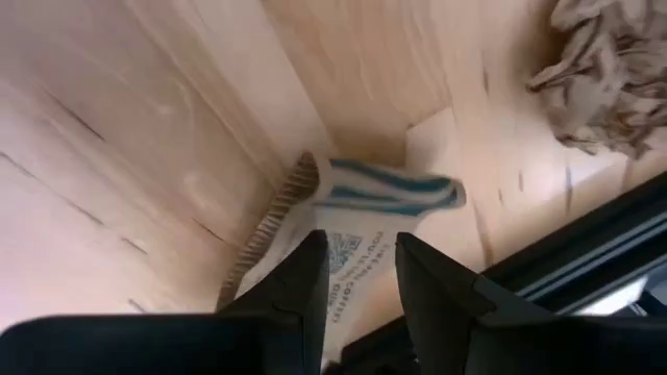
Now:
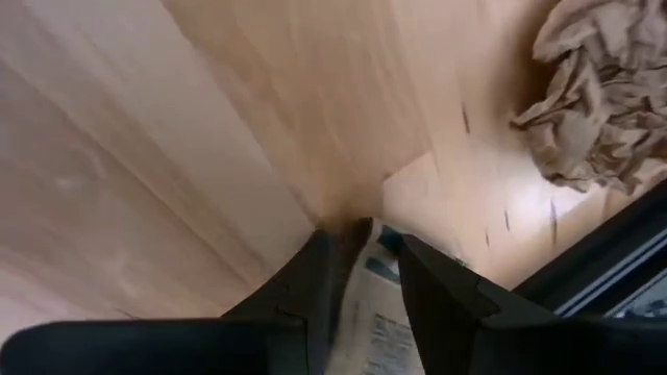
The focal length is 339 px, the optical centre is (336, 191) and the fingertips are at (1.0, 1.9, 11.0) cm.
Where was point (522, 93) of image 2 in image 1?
[538, 58]
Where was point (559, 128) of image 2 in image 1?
[568, 91]
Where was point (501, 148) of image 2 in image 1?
[518, 109]
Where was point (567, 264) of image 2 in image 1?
[580, 228]
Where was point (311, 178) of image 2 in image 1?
[346, 122]
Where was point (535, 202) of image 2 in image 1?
[549, 164]
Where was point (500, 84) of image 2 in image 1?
[519, 49]
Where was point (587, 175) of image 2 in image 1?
[596, 138]
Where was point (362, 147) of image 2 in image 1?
[390, 99]
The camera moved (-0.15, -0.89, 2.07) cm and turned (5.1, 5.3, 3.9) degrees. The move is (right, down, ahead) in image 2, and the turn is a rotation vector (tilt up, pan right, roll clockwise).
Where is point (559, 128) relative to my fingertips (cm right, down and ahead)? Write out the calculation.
Match in image 1: (568, 91)
Lens distortion: small
With the camera's turn undone = (568, 91) rotated by (-5.1, -5.3, -3.9) degrees = (514, 114)
Parallax in x = 514 - 559 = -45 px
Pixels from centre = 514 - 336 = 178 px
Depth = (focal length * move right - pixels from centre * move ahead) / parallax = (339 * (-0.15) - 178 * 2.07) / (-45) = (-50.85 - 368.46) / (-45) = -419.31 / (-45) = 9.3 cm
Right of the camera = (x - centre x) * depth / focal length = (559 - 336) * 9.3 / 339 = 6.1 cm
Down from the camera = (y - centre y) * depth / focal length = (128 - 191) * 9.3 / 339 = -1.7 cm
Offset = (right, down, depth) - fingertips = (6.1, -1.7, 9.3) - (1.0, 1.9, 11.0) = (5.1, -3.6, -1.7) cm
Would the fingertips close on that exact spot? no
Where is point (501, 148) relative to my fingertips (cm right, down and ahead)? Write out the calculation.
Match in image 1: (518, 109)
Lens distortion: small
With the camera's turn undone = (518, 109) rotated by (-5.1, -5.3, -3.9) degrees = (472, 133)
Parallax in x = 472 - 501 = -29 px
Pixels from centre = 472 - 336 = 136 px
Depth = (focal length * move right - pixels from centre * move ahead) / parallax = (339 * (-0.15) - 136 * 2.07) / (-29) = (-50.85 - 281.52) / (-29) = -332.37 / (-29) = 11.5 cm
Right of the camera = (x - centre x) * depth / focal length = (501 - 336) * 11.5 / 339 = 5.6 cm
Down from the camera = (y - centre y) * depth / focal length = (148 - 191) * 11.5 / 339 = -1.5 cm
Offset = (right, down, depth) - fingertips = (5.6, -1.5, 11.5) - (1.0, 1.9, 11.0) = (4.6, -3.4, 0.5) cm
Would the fingertips close on that exact spot? no
